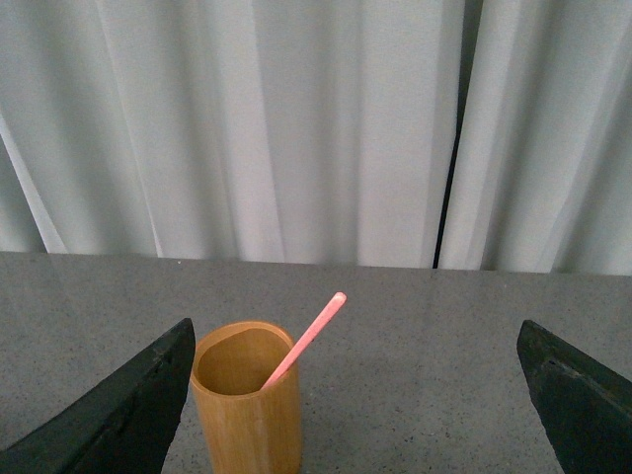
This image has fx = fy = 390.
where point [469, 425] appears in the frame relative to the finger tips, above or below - below
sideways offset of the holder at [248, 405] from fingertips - 2 inches left
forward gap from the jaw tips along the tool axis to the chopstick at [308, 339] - 4 inches
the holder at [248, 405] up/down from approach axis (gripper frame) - 6 inches down
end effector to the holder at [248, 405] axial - 4 inches
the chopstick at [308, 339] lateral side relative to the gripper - left
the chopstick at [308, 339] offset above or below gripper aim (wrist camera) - 4 inches down
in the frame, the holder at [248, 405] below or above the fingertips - below
